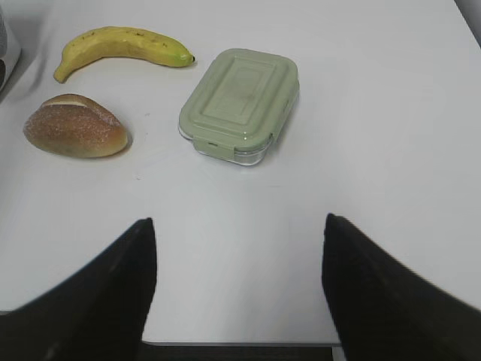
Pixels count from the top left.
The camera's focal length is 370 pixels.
Prompt: how far till the fingertips are even with the bread at pixel <74, 126>
A: 278 mm
B: 450 mm
Response: A

Prompt: Along the gripper's forward direction, how far do the fingertips have left to the lunch box at pixel <240, 104>?
A: 545 mm
B: 278 mm
Response: B

Prompt: Does the bread at pixel <74, 126> appear on the left or right relative to the tool tip?
A: right
B: left
Response: B

